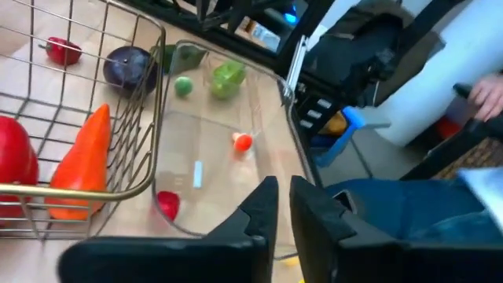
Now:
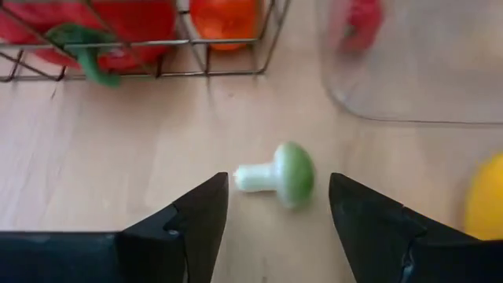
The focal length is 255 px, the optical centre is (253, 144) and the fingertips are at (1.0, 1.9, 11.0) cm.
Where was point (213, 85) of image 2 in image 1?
[48, 248]
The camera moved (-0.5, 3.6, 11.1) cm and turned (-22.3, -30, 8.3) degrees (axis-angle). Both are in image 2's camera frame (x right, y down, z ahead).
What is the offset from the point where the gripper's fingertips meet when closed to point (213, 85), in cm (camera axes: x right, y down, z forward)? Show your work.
In image 1: (48, 248)
Lens distortion: small
Without the rotation = (48, 248) rotated by (22.3, 30, -8.3) degrees = (227, 145)
Disparity in y = 145 - 85 = 60 px
Pixels from centre = 145 - 144 = 1 px
Depth = (focal length * move down - pixels from centre * move ahead) / disparity = (255 * 3.6 - 1 * 11.1) / 60 = (918 - 11.1) / 60 = 906.9 / 60 = 15.1 cm
Right of the camera = (x - centre x) * depth / focal length = (213 - 253) * 15.1 / 255 = -2.4 cm
Down from the camera = (y - centre y) * depth / focal length = (85 - 144) * 15.1 / 255 = -3.5 cm
From the fingertips = (right, down, depth) - fingertips = (-2.4, -3.5, 15.1) - (1.0, 1.9, 11.0) = (-3.4, -5.4, 4.1) cm
Between the fingers? no
